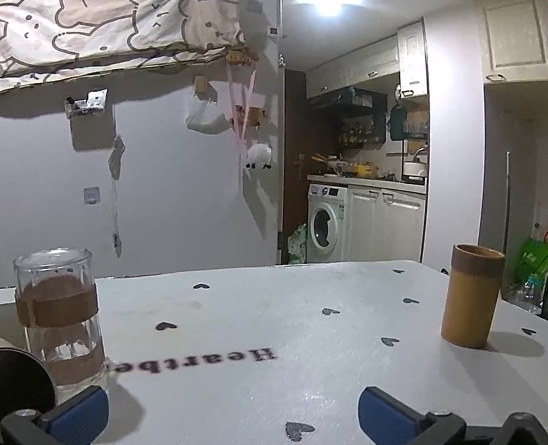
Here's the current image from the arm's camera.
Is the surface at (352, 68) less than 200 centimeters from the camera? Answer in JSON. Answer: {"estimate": false}
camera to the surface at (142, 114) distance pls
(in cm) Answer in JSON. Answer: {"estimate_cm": 119.7}
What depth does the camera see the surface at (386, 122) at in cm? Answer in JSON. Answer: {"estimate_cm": 311.9}
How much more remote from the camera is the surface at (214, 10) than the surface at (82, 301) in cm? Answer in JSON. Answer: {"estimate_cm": 90.2}
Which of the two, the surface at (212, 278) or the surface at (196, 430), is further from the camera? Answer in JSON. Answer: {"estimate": "surface at (212, 278)"}
